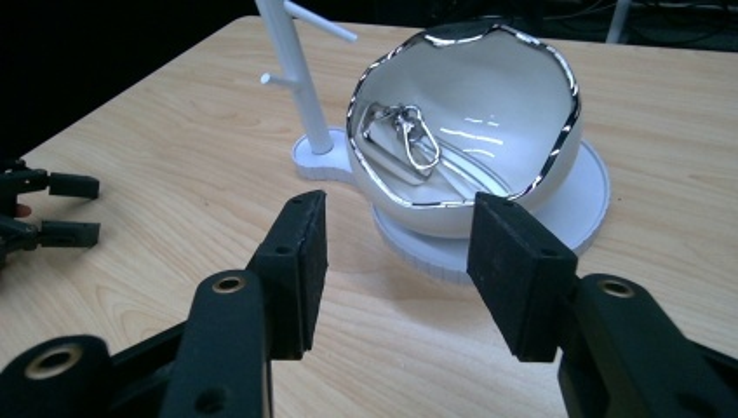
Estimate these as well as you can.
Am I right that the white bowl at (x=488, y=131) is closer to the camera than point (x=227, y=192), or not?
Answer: yes
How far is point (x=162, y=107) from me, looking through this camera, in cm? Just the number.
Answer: 50
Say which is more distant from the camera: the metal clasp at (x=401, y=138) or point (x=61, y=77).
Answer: point (x=61, y=77)
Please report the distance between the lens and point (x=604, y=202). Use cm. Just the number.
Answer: 24
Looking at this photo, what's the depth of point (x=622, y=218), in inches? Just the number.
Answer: 10
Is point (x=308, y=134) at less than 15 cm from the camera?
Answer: no
